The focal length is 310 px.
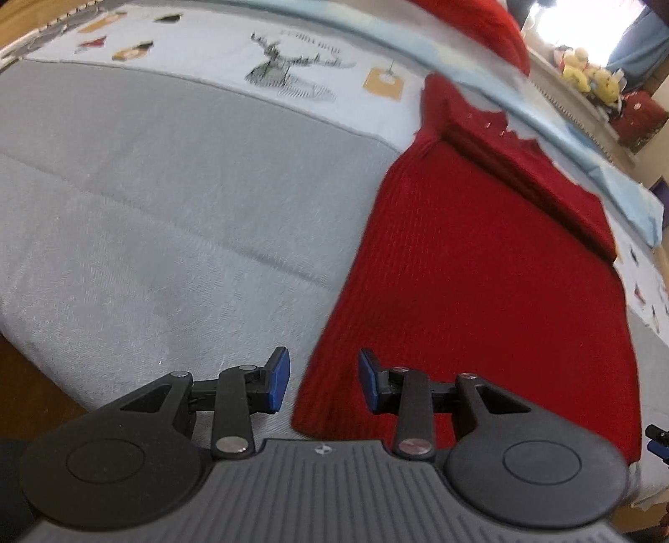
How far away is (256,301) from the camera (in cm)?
20.4

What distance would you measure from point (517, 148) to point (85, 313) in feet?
1.893

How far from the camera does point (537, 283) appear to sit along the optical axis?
0.956ft

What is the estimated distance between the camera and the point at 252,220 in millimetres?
235

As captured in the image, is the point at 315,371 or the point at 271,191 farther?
the point at 271,191

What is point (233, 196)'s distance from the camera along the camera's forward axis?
24.0cm

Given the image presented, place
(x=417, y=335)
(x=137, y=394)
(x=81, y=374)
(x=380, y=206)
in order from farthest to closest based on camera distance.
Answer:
1. (x=380, y=206)
2. (x=417, y=335)
3. (x=81, y=374)
4. (x=137, y=394)

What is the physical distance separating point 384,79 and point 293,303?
43.5 centimetres

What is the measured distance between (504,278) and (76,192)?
1.353 feet

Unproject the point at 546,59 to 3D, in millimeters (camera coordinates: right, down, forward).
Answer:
(1065, -1075, 920)

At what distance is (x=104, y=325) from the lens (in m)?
0.165

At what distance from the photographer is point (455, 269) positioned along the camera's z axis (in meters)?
0.260

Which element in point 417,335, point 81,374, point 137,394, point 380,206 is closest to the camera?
point 137,394

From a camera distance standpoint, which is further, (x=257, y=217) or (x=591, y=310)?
(x=591, y=310)

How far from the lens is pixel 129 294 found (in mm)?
179

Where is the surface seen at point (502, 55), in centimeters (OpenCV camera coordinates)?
(48.3, -62.1, 58.2)

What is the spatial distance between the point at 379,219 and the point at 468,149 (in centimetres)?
20.8

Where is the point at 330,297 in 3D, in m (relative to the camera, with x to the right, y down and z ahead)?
(0.003, 0.012, 0.222)

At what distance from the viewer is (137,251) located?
194 mm

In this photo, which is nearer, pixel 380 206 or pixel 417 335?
pixel 417 335

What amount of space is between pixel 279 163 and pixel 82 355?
0.230 metres

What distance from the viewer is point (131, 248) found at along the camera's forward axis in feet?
0.635

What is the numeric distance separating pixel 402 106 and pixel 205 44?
0.330m
